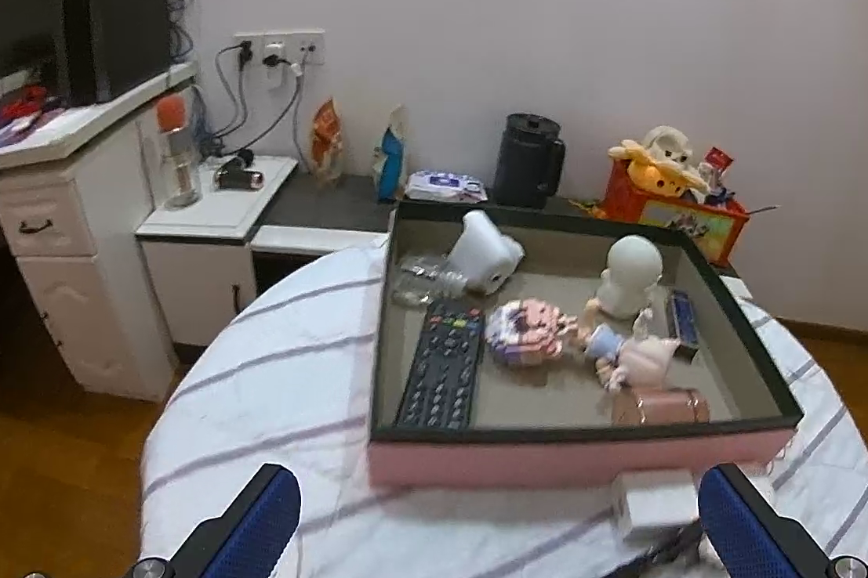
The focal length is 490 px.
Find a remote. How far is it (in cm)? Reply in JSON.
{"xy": [438, 395], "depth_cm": 29.9}
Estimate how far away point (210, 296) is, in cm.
99.0
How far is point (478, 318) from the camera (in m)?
0.363
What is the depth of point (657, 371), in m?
0.323
